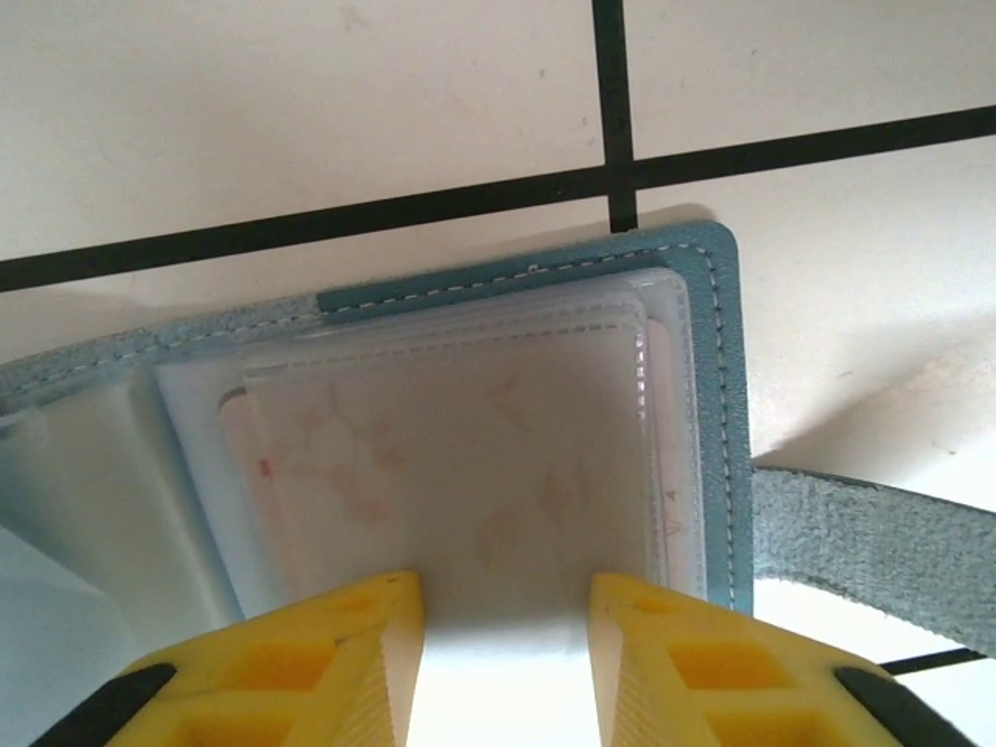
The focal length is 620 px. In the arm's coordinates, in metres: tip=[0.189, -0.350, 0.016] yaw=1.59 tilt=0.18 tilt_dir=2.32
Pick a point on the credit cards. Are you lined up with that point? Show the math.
Credit cards: pixel (452, 483)
Where the gripper would land: (502, 595)
Error right in the picture ≈ -0.008 m
Error up in the picture ≈ 0.020 m
Picture right, in the arm's axes = (cos(yaw), sin(yaw)) = (cos(1.59), sin(1.59)) = (-0.019, 1.000)
Picture up, in the arm's axes = (-sin(yaw), cos(yaw)) = (-1.000, -0.019)
Move = error right × picture right + error up × picture up = -0.008 × (-0.019, 1.000) + 0.020 × (-1.000, -0.019) = (-0.020, -0.008) m
Target = tip + move = (0.189, -0.350) + (-0.020, -0.008) = (0.169, -0.358) m
Distance to move = √((-0.020)² + (-0.008)²) = 0.022 m
Lined up (within 0.02 m)? 0.022 ≥ 0.02, so no
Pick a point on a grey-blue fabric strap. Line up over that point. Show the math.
Grey-blue fabric strap: pixel (872, 545)
Where the gripper would land: (502, 595)
Error right in the picture ≈ 0.061 m
Error up in the picture ≈ 0.005 m
Picture right, in the arm's axes = (cos(yaw), sin(yaw)) = (cos(1.59), sin(1.59)) = (-0.019, 1.000)
Picture up, in the arm's axes = (-sin(yaw), cos(yaw)) = (-1.000, -0.019)
Move = error right × picture right + error up × picture up = 0.061 × (-0.019, 1.000) + 0.005 × (-1.000, -0.019) = (-0.006, 0.061) m
Target = tip + move = (0.189, -0.350) + (-0.006, 0.061) = (0.183, -0.289) m
Distance to move = √((-0.006)² + 0.061²) = 0.061 m
Already lined up (within 0.02 m)? 0.061 ≥ 0.02, so no
